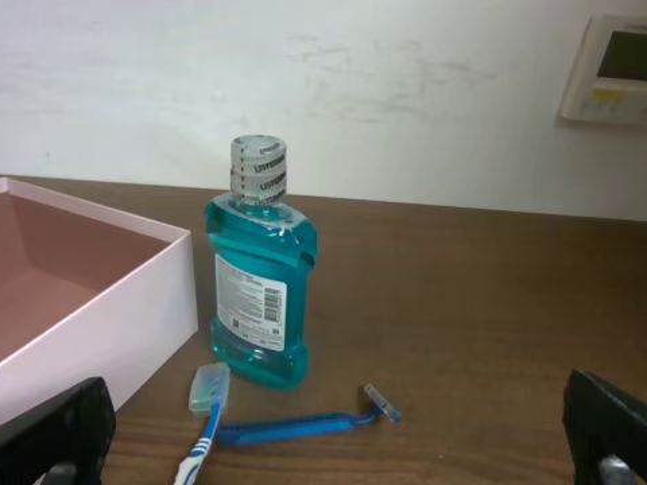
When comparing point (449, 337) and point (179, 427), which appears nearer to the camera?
point (179, 427)

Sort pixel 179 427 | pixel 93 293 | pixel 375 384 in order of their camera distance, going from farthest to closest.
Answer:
pixel 93 293 → pixel 375 384 → pixel 179 427

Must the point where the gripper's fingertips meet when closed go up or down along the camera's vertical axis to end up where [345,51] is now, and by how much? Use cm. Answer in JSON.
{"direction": "up", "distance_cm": 27.0}

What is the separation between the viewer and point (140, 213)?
0.54 meters

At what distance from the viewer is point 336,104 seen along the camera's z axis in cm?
56.9

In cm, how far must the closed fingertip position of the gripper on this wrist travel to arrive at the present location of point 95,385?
4.7

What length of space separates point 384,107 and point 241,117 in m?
0.19

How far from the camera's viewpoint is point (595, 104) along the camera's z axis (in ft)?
1.86

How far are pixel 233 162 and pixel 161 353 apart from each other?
16.2 centimetres

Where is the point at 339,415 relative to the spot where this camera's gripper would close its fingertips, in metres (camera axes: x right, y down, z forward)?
(0.011, 0.082, 0.199)

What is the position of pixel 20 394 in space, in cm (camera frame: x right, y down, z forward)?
(-14.9, 7.5, 21.3)

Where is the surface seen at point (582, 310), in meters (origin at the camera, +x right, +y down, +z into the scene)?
(0.265, 0.069, 0.444)

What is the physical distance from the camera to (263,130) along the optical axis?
0.58 metres

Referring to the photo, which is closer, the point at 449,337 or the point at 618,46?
the point at 449,337

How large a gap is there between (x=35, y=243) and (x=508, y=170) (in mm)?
579

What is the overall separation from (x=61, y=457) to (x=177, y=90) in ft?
1.80

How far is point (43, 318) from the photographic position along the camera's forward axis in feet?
1.16

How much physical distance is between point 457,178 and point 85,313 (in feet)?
1.70

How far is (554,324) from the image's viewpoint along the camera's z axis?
0.42m

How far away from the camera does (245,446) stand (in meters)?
0.27

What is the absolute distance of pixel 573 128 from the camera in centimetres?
59.2

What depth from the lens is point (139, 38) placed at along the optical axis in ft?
1.72

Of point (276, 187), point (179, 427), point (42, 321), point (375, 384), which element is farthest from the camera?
point (42, 321)

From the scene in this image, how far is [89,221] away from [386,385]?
0.864 ft

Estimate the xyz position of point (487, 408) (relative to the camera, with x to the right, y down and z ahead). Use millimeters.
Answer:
(120, 121, 318)

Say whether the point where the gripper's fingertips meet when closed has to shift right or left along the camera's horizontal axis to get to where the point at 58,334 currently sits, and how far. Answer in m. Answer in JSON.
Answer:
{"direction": "left", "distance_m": 0.139}

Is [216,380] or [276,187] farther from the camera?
[216,380]
